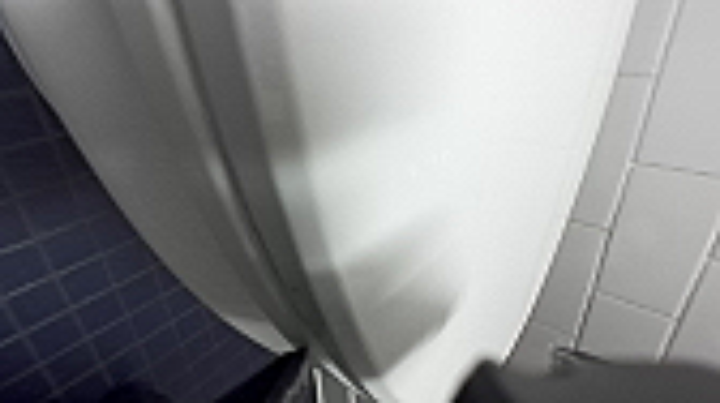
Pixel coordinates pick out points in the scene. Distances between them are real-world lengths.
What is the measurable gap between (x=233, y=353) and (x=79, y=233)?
1.174 ft

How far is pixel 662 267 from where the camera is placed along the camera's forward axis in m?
0.331

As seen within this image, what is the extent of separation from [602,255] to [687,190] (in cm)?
8.5

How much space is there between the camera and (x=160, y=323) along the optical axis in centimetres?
58.2

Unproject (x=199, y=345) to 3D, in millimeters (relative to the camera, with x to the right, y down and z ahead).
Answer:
(-264, 225, 648)

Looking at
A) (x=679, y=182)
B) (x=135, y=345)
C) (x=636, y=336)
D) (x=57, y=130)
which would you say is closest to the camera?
(x=679, y=182)

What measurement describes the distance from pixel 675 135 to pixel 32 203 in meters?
0.625

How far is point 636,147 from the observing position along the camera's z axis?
314mm

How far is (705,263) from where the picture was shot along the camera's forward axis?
0.313 meters

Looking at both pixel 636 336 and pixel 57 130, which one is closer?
pixel 636 336

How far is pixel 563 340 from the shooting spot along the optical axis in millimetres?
409

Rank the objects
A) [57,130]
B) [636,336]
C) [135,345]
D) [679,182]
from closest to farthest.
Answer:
1. [679,182]
2. [636,336]
3. [57,130]
4. [135,345]

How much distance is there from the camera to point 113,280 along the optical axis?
1.685 ft

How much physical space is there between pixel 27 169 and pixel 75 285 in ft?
0.496

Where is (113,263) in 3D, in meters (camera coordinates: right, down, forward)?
(-0.322, 0.069, 0.509)

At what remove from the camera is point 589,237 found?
0.357m

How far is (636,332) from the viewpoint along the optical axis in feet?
1.188

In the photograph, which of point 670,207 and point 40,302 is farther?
point 40,302

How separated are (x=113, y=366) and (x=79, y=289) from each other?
5.26 inches

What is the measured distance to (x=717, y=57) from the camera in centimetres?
27.3

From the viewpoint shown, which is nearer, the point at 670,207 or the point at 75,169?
the point at 670,207

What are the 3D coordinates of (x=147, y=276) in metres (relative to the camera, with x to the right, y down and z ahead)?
(-0.298, 0.092, 0.549)

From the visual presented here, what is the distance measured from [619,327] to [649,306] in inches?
1.44
